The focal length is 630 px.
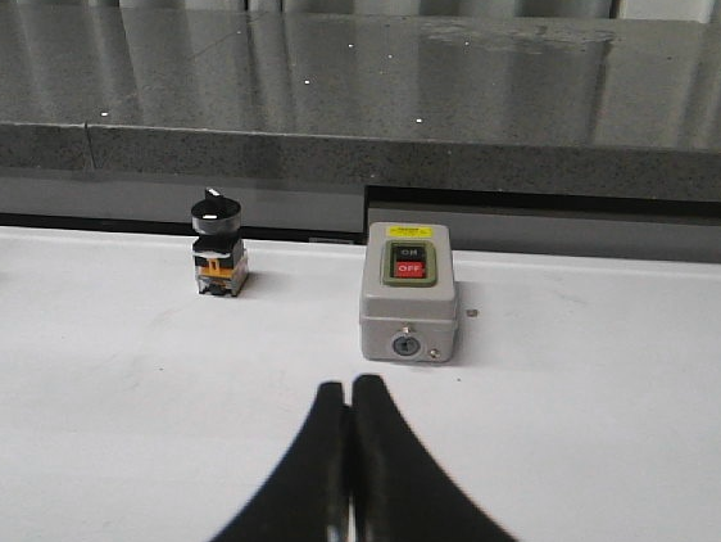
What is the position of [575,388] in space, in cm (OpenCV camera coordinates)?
(12.7, 6.9, 38.0)

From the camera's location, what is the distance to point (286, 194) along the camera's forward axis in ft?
1.705

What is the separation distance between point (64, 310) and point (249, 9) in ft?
2.448

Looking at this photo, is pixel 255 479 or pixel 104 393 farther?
pixel 104 393

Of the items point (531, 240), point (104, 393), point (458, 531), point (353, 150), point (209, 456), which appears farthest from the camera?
point (531, 240)

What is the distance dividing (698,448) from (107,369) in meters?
0.337

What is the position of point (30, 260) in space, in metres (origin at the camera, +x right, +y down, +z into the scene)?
(-0.263, -0.009, 0.500)

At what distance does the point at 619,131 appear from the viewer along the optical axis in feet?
1.619

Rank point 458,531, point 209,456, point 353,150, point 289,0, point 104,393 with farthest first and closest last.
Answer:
point 289,0, point 353,150, point 104,393, point 209,456, point 458,531

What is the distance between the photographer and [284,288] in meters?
0.471

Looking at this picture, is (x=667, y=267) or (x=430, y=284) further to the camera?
(x=667, y=267)

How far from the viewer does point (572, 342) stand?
41.9 cm

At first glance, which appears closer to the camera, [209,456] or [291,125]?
[209,456]

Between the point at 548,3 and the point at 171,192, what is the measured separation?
0.768 metres

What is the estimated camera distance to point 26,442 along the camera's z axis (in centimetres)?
33.5

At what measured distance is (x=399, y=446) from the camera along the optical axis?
88 mm

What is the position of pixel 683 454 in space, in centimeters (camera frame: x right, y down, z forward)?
(16.7, 9.5, 33.8)

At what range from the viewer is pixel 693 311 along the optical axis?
453 mm

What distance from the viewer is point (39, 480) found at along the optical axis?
0.314 metres

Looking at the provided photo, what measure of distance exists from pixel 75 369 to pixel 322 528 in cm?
36.2

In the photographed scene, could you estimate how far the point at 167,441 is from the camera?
338 millimetres

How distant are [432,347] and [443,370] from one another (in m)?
0.017

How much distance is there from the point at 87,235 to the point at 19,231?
61 mm
